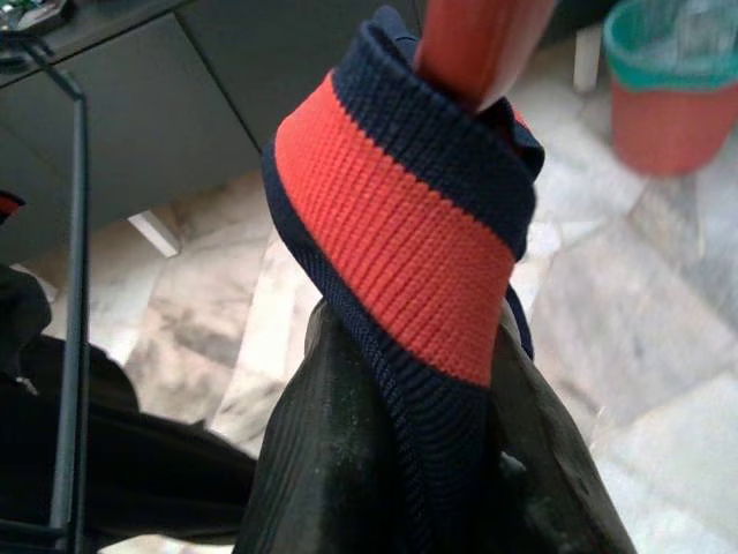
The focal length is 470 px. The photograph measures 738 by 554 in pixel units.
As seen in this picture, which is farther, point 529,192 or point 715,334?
point 715,334

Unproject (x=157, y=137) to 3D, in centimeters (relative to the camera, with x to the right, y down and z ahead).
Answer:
(-41.7, -26.5, 89.0)

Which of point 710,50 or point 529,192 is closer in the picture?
point 529,192

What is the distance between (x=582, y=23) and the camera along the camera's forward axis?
2.906ft

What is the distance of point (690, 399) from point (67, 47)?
1126mm

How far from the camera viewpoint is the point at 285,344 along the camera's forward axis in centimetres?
96.5

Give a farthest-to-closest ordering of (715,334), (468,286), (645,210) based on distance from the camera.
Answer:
1. (645,210)
2. (715,334)
3. (468,286)

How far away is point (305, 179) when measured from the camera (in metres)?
0.062

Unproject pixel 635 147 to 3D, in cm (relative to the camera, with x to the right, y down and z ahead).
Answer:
(50.6, -24.8, 89.3)

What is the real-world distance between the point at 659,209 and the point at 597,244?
0.136 meters

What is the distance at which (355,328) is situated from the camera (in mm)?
61

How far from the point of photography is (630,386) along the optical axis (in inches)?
28.68

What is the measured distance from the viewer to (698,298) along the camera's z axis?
2.534 ft

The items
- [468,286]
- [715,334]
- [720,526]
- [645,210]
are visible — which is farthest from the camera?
[645,210]

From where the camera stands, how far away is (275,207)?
0.231 feet

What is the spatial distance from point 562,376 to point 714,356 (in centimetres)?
22.7

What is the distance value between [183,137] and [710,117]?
3.127 feet

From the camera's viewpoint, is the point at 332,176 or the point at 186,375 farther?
the point at 186,375

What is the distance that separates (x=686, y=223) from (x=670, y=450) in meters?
0.423

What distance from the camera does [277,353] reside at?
3.142 feet

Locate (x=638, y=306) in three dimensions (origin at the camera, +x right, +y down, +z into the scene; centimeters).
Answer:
(45.4, 5.3, 79.4)

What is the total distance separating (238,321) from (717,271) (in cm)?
93.2

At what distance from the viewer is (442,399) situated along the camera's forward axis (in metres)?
0.056
